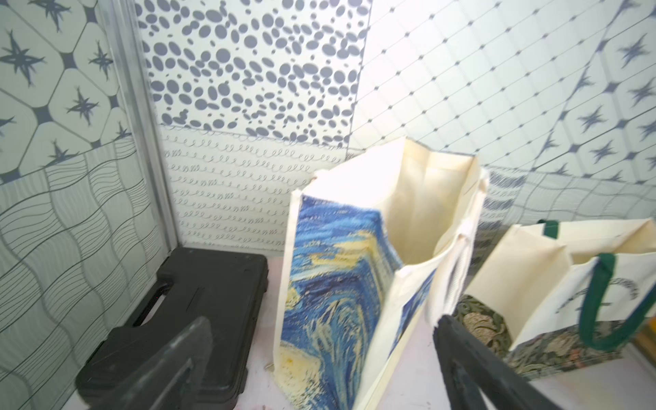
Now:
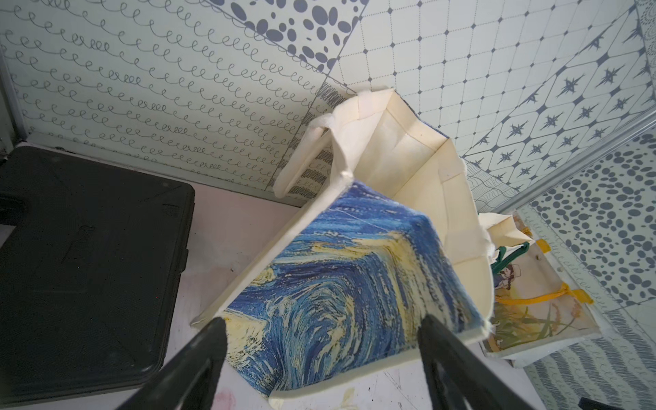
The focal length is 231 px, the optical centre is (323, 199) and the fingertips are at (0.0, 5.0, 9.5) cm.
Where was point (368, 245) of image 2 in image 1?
[351, 249]
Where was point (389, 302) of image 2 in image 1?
[375, 294]
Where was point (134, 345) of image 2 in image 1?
[218, 368]
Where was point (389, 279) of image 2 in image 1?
[372, 274]
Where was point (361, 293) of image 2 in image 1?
[363, 298]
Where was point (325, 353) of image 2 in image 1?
[354, 371]
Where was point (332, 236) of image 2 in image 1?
[317, 245]
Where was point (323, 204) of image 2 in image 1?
[293, 217]
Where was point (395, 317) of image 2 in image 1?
[379, 305]
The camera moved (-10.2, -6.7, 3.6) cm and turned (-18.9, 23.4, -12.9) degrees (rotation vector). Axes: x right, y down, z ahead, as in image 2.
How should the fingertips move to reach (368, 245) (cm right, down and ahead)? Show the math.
In image 1: (351, 249)
Lens distortion: small
With the camera's turn undone = (351, 249) rotated by (18.9, -23.4, 12.9) degrees = (251, 166)
Disparity in x = 251 − 368 = -117 px
Pixels from centre = 251 − 323 = -72 px
Depth = (focal length × move right − pixels from centre × move ahead) ÷ disparity = (231 × (-10.2) − (-72) × 3.6) ÷ (-117) = (-2356.2 − (-259.2)) ÷ (-117) = -2097 ÷ (-117) = 17.9 cm
Right of the camera ≈ 3.5 cm
Down from the camera ≈ 3.4 cm
From the fingertips = (right, down, depth) − fingertips = (3.5, 3.4, 17.9) − (0.0, 5.0, 9.5) = (3.5, -1.6, 8.4) cm
If I closed now, would that point be between the fingertips? no
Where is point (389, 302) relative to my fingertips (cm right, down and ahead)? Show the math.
In image 1: (375, 294)
Lens distortion: small
With the camera's turn undone = (375, 294) rotated by (18.9, -23.4, 12.9) degrees = (266, 211)
Disparity in x = 266 − 389 = -123 px
Pixels from centre = 266 − 323 = -57 px
Depth = (focal length × move right − pixels from centre × move ahead) ÷ disparity = (231 × (-10.2) − (-57) × 3.6) ÷ (-123) = (-2356.2 − (-205.2)) ÷ (-123) = -2151 ÷ (-123) = 17.5 cm
Right of the camera ≈ 5.0 cm
Down from the camera ≈ 7.4 cm
From the fingertips = (right, down, depth) − fingertips = (5.0, 7.4, 17.5) − (0.0, 5.0, 9.5) = (5.0, 2.4, 8.0) cm
If I closed now, would that point be between the fingertips? no
